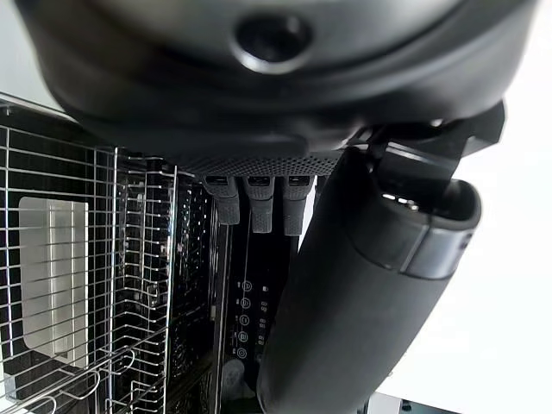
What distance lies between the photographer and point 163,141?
0.067 meters

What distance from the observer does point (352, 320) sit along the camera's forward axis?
76mm

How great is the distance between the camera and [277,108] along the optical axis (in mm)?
55

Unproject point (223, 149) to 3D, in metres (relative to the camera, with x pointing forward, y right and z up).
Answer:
(0.067, -0.017, 0.018)

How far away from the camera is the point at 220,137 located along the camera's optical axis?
0.064 metres

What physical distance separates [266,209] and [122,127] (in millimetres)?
87

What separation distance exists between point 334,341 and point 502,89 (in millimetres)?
78

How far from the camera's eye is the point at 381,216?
2.45 inches

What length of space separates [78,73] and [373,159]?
0.217 feet

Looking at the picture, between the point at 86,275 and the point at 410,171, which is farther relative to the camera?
the point at 86,275

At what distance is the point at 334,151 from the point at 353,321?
0.165 feet

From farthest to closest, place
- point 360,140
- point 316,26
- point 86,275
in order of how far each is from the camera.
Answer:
point 86,275, point 360,140, point 316,26

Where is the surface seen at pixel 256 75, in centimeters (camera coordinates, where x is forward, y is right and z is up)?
(5.2, -0.6, 2.8)

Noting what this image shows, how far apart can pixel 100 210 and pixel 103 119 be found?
505mm

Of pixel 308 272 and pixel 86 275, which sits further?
pixel 86 275

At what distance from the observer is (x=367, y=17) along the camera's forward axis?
0.142 ft

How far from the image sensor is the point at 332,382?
0.292 ft

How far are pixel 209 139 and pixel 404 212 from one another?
5.0cm

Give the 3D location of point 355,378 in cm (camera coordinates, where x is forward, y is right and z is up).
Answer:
(8.6, 2.3, -5.3)

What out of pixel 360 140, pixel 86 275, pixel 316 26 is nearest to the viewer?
pixel 316 26

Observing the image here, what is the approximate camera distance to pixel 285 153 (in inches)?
2.64

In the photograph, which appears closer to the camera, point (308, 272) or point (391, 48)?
point (391, 48)

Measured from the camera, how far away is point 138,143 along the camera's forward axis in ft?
0.223
